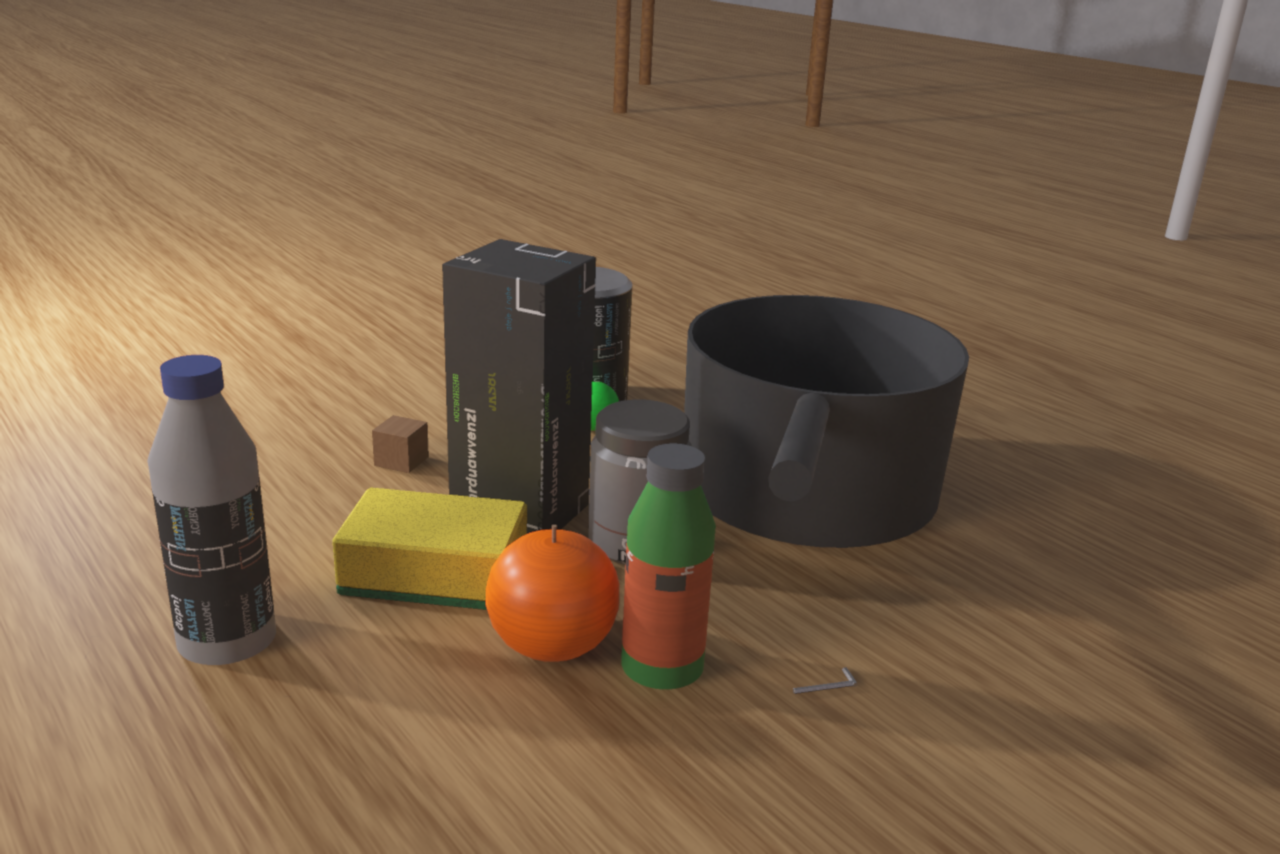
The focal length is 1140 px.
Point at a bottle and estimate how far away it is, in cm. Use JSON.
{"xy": [210, 518], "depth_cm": 59.7}
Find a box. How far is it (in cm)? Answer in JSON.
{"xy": [520, 377], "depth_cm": 71.8}
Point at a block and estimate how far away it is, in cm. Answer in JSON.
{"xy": [400, 443], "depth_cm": 84.1}
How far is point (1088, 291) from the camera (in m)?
1.333
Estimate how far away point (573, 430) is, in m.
0.766
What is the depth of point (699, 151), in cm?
195.3
